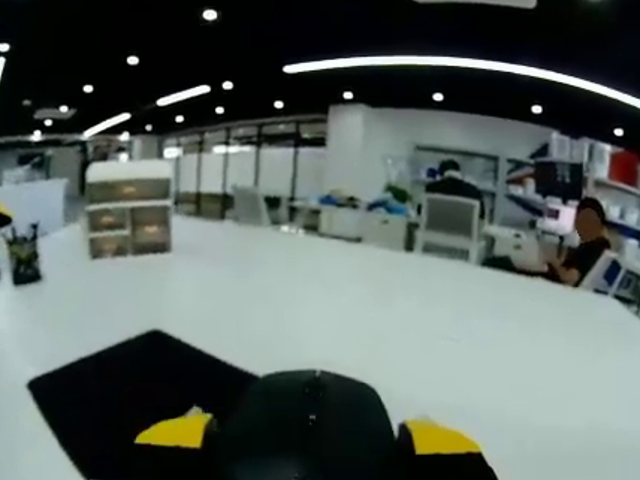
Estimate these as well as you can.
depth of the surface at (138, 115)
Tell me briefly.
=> Estimated at 5550 millimeters.
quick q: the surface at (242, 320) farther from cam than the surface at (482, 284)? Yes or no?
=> No.
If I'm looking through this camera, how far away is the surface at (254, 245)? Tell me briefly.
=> The surface at (254, 245) sits about 940 millimeters away.
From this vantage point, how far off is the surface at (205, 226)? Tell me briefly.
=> 1259 millimeters.
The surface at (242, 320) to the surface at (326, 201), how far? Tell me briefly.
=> Roughly 3003 millimeters.
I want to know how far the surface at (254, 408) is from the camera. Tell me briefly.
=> Roughly 91 millimeters from the viewpoint.
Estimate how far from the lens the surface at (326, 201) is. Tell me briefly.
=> Close to 3381 millimeters.
